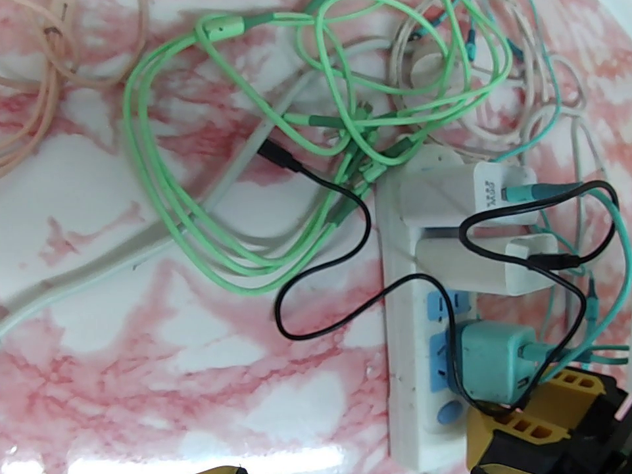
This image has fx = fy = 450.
If you push the white power strip seen at (426,417) sideways from its left side, as seen from the camera, does it move toward the gripper or away from the gripper?
Answer: away from the gripper
For a person standing where the camera is and facing the same way, which hand, right or left, is nearer to the white power strip seen at (426,417)?
Answer: right
